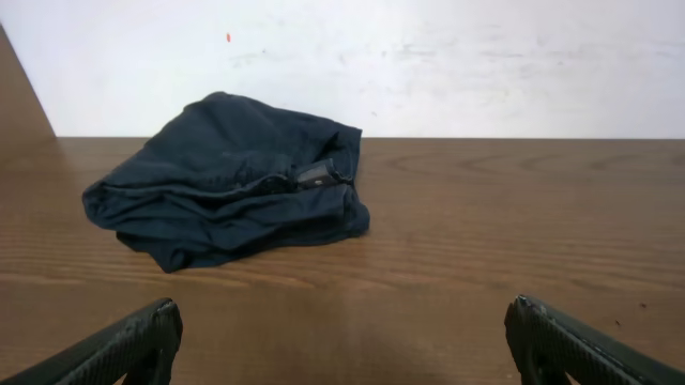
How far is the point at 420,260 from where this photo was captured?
353mm

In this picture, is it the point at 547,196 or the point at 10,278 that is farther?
the point at 547,196

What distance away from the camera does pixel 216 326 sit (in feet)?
0.941

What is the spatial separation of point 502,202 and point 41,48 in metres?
0.744

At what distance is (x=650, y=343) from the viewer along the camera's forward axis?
271 millimetres

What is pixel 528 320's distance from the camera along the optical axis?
85 mm

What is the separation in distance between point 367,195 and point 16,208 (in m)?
0.448

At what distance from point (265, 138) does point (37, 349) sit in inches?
11.58

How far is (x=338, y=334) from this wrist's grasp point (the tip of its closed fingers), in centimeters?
20.2

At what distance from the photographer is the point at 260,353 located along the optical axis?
26.6 centimetres

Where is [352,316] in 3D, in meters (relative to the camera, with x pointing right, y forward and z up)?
(0.006, 0.296, -0.105)

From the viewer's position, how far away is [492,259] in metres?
0.354

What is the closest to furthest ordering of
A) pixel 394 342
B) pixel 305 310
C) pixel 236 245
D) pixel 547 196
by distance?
pixel 394 342, pixel 305 310, pixel 236 245, pixel 547 196

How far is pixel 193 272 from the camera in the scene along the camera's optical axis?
340 mm

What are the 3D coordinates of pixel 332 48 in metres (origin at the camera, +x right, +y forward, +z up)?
(-0.021, 0.544, 0.227)

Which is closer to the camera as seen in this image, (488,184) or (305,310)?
(305,310)

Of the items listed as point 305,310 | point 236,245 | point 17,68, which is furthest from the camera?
point 17,68

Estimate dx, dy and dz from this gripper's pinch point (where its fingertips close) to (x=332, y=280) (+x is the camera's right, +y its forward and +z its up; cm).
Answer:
(-1.2, 23.5, -5.0)

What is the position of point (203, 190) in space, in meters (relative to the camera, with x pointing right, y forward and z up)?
(-0.129, 0.315, 0.002)

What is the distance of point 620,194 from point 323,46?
47.0 centimetres

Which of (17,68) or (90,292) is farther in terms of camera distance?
(17,68)

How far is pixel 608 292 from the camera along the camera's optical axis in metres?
0.315

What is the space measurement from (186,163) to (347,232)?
0.571ft

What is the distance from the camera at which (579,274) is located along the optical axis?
0.334m

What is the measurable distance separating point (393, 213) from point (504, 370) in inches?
8.22

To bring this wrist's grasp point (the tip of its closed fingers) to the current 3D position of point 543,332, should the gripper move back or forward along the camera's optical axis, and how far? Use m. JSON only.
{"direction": "back", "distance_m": 0.017}

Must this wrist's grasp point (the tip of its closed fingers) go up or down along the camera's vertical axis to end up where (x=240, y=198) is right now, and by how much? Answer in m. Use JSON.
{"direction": "up", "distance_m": 0.029}
